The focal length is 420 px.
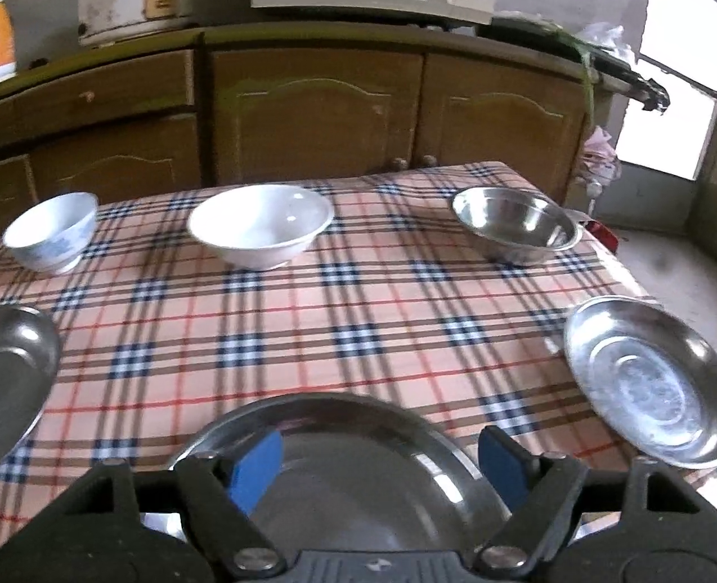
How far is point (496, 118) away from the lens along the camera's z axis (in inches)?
29.39

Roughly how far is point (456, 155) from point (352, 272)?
467 mm

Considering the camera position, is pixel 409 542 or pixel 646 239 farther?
pixel 646 239

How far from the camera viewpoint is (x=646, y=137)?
59.65 inches

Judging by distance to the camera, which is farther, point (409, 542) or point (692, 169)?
point (692, 169)

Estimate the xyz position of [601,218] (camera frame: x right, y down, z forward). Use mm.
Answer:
(1111, -367, 1695)

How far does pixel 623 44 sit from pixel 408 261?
1.190 metres

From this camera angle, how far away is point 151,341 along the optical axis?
1.130 ft

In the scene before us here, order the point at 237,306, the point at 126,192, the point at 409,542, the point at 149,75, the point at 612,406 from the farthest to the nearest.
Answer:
the point at 126,192 > the point at 149,75 > the point at 237,306 > the point at 612,406 > the point at 409,542

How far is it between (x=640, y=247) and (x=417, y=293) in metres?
1.682

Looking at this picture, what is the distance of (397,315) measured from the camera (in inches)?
15.37

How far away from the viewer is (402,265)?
0.460m

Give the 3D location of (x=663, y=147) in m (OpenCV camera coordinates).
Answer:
(1.447, -0.748, 1.557)

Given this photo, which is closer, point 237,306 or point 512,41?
point 237,306

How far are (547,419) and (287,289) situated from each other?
0.879 feet

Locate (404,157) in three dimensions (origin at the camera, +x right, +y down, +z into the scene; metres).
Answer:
(0.085, -0.258, 0.774)

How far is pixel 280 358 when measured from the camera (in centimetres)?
33.7

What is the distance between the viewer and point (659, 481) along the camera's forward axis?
0.232 feet

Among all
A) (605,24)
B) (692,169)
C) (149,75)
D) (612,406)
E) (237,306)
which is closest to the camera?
(612,406)

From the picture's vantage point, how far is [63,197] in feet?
1.451

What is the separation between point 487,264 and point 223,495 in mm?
448

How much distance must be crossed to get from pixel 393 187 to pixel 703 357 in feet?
1.566

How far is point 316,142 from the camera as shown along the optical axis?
2.405ft
